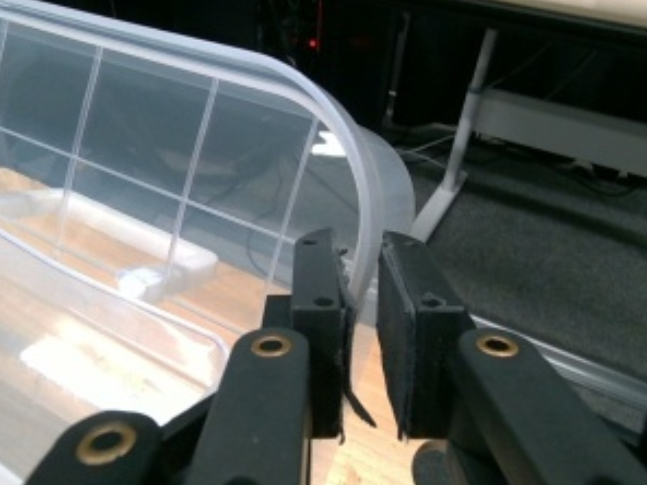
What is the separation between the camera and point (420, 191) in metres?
1.633

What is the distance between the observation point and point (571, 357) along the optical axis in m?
1.165

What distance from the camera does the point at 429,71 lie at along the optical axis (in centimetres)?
170.2

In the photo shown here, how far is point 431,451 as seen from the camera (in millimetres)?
308

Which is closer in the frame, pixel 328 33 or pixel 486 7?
pixel 486 7

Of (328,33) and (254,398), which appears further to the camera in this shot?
(328,33)

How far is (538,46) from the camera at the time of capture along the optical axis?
1435 mm

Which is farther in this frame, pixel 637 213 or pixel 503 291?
pixel 637 213

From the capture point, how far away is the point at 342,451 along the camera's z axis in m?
0.303

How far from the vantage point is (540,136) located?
1.397 meters

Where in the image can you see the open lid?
(127, 138)

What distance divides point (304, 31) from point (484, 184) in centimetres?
86.8

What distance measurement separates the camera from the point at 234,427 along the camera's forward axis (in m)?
0.056

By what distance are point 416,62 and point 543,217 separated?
2.286ft

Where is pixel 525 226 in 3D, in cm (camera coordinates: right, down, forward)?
(64.8, -5.3, 152.6)

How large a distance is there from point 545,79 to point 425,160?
46.8 centimetres

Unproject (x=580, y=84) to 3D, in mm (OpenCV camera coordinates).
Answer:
(801, -495, 1475)

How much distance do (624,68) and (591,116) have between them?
25.6 centimetres
